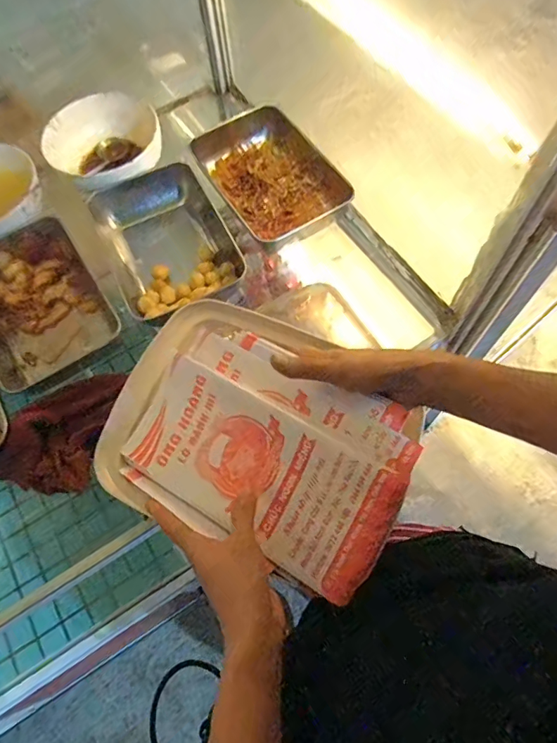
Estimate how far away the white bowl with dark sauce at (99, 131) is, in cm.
65.7
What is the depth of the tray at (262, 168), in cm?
64.0
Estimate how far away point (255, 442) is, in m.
0.426
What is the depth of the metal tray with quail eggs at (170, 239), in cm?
61.1
